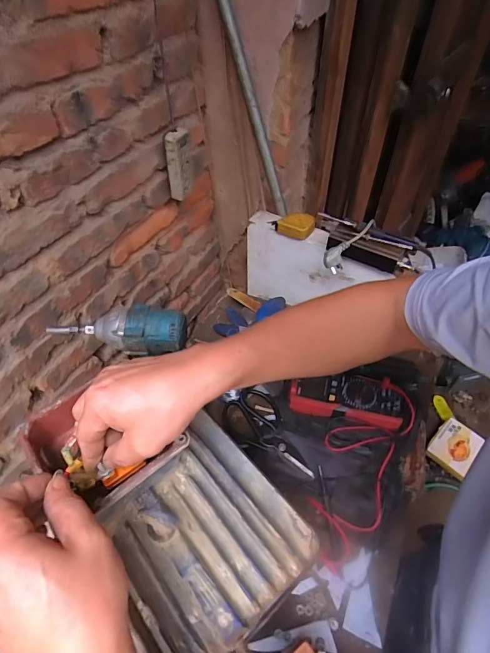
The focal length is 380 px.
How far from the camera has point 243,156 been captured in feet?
3.003

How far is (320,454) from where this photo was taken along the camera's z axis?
0.613 meters

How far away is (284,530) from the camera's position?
14.94 inches

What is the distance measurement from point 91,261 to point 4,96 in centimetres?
28.7

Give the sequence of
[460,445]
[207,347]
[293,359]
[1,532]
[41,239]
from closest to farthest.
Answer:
[1,532] < [207,347] < [293,359] < [41,239] < [460,445]

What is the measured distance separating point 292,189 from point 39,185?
0.709 meters

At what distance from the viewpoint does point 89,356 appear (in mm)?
801

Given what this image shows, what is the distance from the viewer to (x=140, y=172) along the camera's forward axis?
2.466 feet

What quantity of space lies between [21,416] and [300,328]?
0.609m

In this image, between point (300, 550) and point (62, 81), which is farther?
point (62, 81)

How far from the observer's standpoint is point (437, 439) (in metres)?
1.377

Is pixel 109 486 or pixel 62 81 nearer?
pixel 109 486

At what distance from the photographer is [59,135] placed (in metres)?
0.570

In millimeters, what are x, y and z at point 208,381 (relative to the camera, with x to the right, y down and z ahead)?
(-30, 45, 304)

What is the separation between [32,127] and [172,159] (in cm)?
25.8

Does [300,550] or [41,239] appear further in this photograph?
[41,239]

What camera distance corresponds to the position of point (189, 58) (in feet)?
2.470

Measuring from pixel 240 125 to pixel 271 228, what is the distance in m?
0.250

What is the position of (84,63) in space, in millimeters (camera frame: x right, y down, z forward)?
(-239, -392, 563)

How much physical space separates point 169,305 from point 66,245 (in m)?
0.393

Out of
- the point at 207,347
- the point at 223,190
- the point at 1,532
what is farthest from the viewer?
the point at 223,190

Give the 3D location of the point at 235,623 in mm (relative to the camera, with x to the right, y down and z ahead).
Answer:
(-7, 229, 291)

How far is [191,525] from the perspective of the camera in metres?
0.347
